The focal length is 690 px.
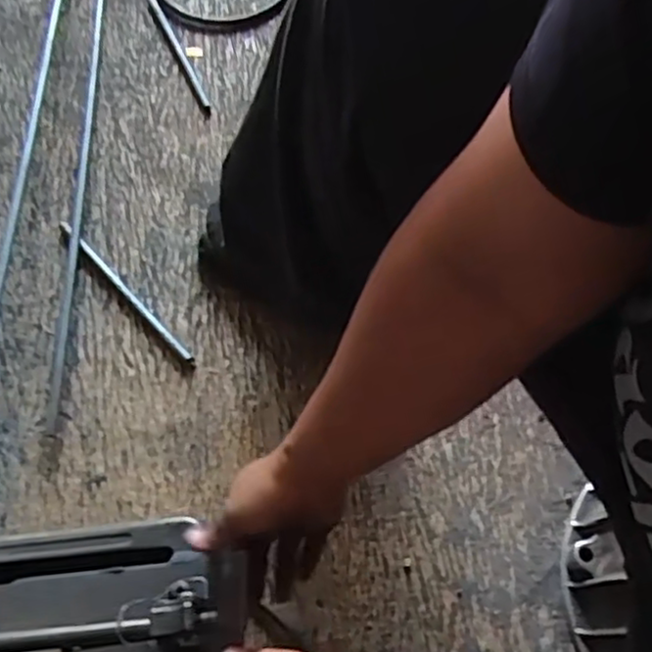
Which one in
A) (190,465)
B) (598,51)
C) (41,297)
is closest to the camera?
(598,51)

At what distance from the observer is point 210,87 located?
37.33 inches

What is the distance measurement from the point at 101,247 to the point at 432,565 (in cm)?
51.7

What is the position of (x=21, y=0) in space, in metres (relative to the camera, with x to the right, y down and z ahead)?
(-0.460, -0.491, 1.047)

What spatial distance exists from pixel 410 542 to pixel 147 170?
556 millimetres

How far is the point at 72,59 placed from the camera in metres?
0.972

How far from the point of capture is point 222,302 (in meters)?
0.797

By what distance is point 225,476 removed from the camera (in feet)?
2.282

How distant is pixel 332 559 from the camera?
2.164 ft

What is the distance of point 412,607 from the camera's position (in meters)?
0.636

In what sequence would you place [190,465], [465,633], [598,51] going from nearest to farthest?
[598,51], [465,633], [190,465]

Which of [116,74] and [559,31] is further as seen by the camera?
[116,74]

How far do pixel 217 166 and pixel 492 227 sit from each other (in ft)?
2.111

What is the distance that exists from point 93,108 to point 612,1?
83.6cm

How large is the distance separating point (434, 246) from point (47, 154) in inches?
28.53

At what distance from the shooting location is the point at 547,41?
0.828 ft

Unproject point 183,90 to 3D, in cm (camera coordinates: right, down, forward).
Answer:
(-19.5, -32.2, 94.9)

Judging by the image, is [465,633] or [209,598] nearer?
[209,598]

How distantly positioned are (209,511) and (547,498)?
331 millimetres

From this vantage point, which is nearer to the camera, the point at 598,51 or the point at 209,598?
the point at 598,51

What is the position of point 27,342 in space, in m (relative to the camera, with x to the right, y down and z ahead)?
(-0.333, 0.018, 0.777)

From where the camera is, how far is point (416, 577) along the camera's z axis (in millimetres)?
648

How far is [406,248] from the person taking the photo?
34.5 centimetres
